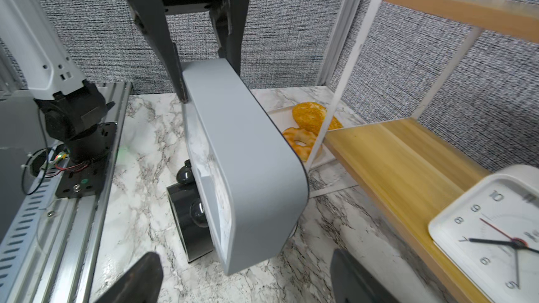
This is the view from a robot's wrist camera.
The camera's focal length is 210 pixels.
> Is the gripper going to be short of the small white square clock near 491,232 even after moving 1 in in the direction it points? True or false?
true
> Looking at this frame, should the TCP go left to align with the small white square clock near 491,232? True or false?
false
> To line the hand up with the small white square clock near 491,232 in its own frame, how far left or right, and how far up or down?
8.1 in to the right, 2.0 in down
